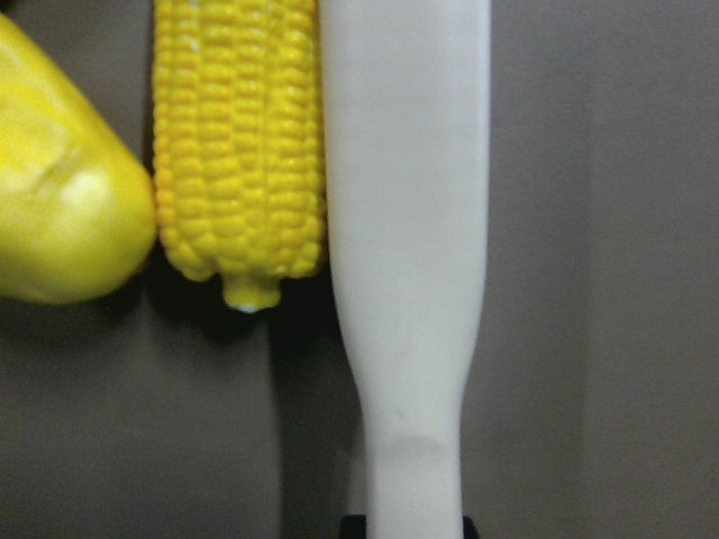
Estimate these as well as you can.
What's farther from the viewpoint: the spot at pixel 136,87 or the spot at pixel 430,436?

the spot at pixel 136,87

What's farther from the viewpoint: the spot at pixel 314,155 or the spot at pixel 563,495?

the spot at pixel 563,495

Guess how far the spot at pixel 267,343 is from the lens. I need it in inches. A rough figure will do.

approx. 7 inches

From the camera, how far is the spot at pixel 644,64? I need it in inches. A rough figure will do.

approx. 7 inches

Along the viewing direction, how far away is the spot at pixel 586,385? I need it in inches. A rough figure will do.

approx. 8 inches

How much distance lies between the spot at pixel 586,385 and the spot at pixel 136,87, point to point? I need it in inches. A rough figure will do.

approx. 7 inches

